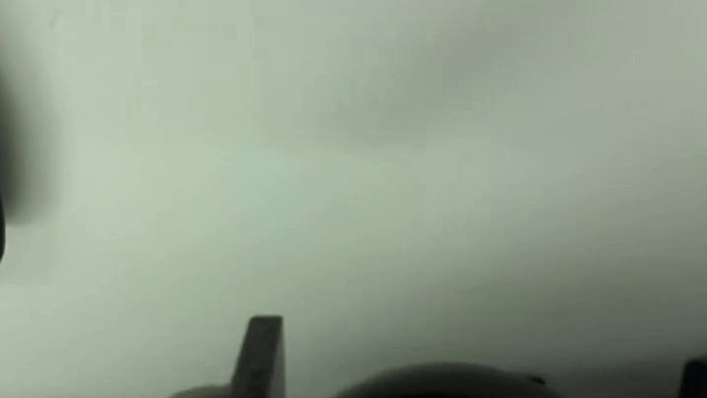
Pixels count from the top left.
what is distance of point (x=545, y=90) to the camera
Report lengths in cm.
24.5

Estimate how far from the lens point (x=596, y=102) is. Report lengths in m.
0.244

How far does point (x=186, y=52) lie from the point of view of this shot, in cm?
26.3

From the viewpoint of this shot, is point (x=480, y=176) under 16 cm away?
No.

